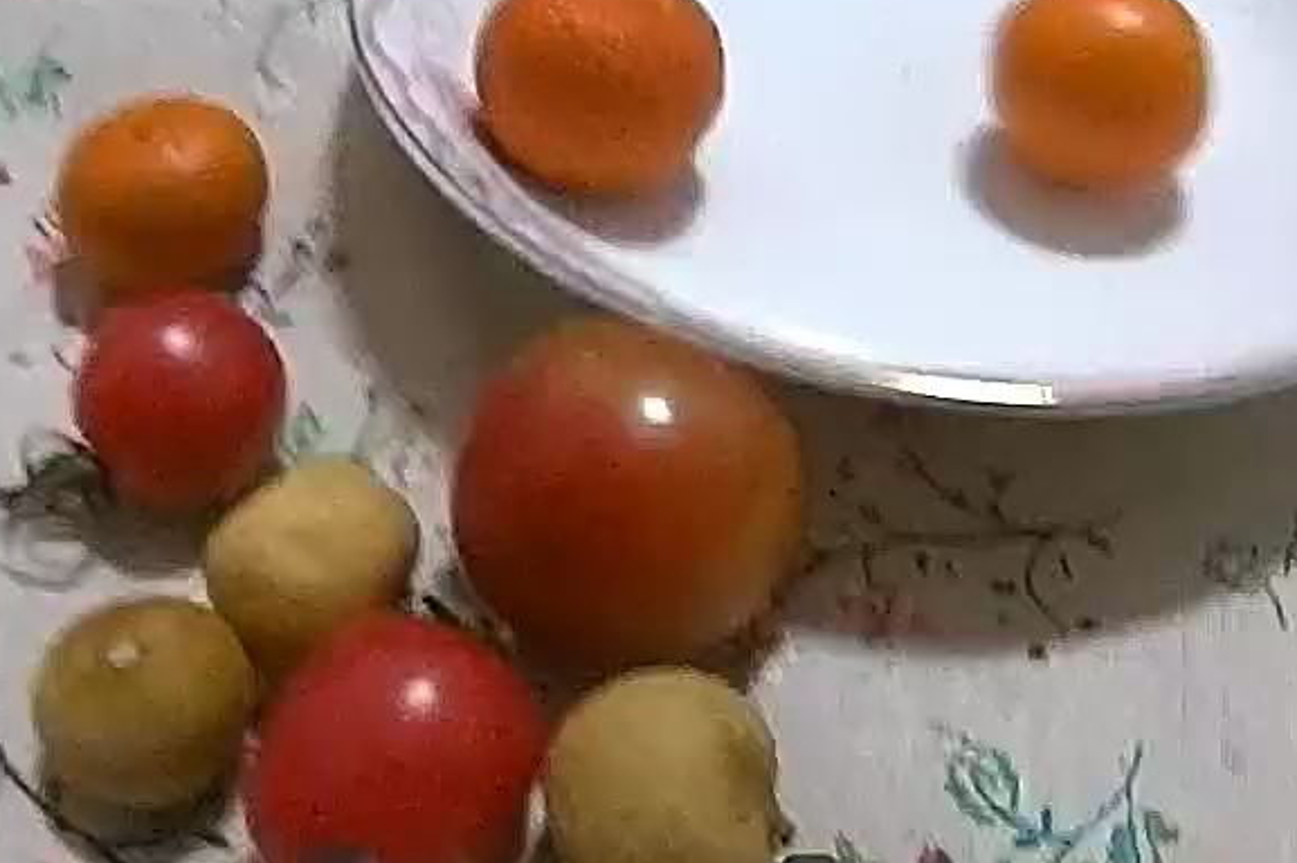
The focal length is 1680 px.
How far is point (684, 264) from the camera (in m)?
0.243
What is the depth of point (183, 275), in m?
0.246
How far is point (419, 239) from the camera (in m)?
0.256
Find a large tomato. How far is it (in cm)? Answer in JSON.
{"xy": [630, 484], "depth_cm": 19.0}
